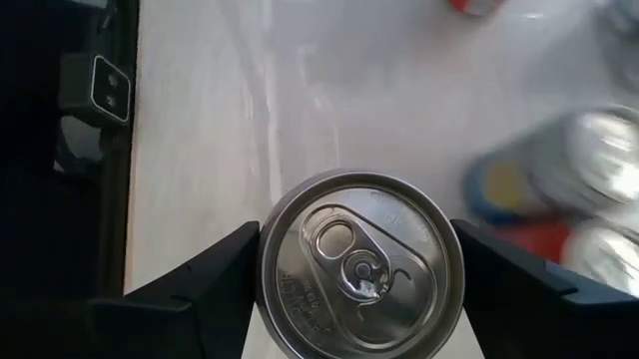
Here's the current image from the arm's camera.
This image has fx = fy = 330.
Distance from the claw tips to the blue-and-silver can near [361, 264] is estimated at 23 mm.
